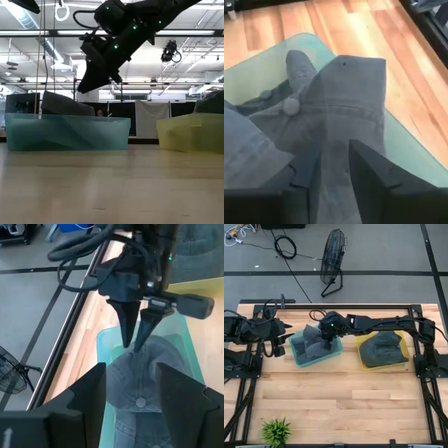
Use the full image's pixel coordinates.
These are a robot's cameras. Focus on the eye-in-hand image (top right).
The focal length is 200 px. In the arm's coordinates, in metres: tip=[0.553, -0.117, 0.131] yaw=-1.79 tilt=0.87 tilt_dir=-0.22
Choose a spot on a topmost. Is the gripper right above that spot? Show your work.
Topmost: pixel (337, 106)
Going straight down, the gripper lands at: (327, 189)
Error right in the picture ≈ 0.006 m
Error up in the picture ≈ 0.048 m
Picture right, in the arm's axes = (cos(yaw), sin(yaw)) = (cos(-1.79), sin(-1.79)) = (-0.217, -0.976)
Picture up, in the arm's axes = (-sin(yaw), cos(yaw)) = (0.976, -0.217)
Move = error right × picture right + error up × picture up = 0.006 × (-0.217, -0.976) + 0.048 × (0.976, -0.217) = (0.046, -0.016) m
New position = tip + move = (0.553, -0.117) + (0.046, -0.016) = (0.599, -0.133) m
Distance to move = √(0.046² + (-0.016)²) = 0.049 m
Lined up (within 0.02 m)? 0.049 ≥ 0.02, so no
